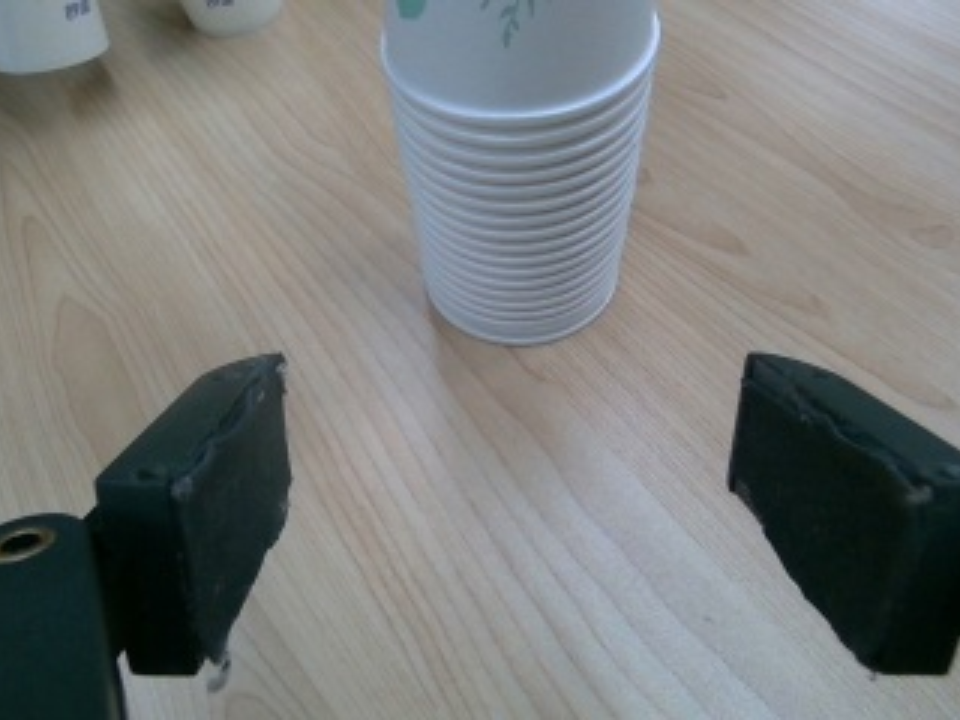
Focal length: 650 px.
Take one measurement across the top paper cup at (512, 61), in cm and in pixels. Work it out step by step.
Real size ≈ 6.2 cm
Opposite edges: (385, 61), (643, 61)
Size in the image = 643 - 385 = 258 px
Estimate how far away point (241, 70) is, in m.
0.338
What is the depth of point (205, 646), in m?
0.069
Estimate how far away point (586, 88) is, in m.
0.149
